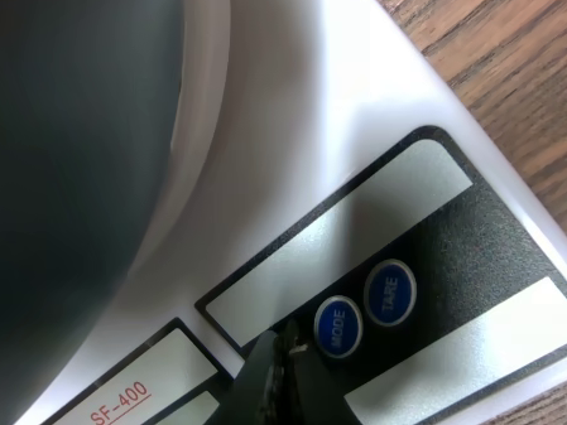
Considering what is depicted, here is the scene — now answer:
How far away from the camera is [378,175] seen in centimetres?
8.1

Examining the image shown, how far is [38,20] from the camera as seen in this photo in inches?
2.34

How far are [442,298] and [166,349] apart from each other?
0.224 feet

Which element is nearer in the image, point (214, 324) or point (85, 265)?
point (85, 265)

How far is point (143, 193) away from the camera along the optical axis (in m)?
0.084

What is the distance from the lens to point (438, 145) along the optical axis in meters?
0.077

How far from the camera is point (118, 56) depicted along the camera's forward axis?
0.071 metres

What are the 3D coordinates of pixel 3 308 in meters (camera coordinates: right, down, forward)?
(-0.043, 0.015, 0.063)

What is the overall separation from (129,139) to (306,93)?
3.5 cm

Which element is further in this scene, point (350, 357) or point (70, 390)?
point (70, 390)

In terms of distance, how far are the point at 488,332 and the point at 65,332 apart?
0.278 feet

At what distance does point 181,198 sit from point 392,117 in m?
0.047

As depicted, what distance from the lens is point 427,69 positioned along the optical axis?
7.5 cm

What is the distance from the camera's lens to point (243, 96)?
0.084m

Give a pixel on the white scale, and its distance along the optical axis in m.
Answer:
[479, 197], 0.078 m

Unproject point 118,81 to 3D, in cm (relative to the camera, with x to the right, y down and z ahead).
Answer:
(-2.9, -2.3, 7.2)

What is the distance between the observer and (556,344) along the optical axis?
0.083m

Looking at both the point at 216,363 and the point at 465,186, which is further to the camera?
the point at 216,363
